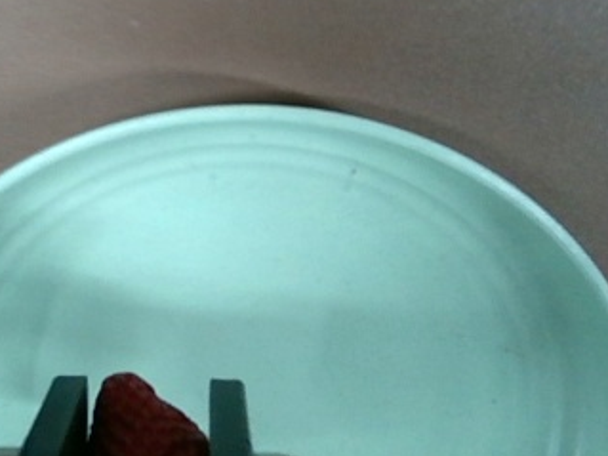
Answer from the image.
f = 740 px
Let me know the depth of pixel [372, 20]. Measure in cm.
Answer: 17.4 cm
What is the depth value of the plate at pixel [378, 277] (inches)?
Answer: 7.6 in
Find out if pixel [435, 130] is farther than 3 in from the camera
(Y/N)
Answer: Y
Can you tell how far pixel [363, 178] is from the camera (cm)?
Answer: 17.7 cm
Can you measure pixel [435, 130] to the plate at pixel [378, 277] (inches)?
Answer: 1.5 in
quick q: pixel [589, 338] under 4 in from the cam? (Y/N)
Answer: N
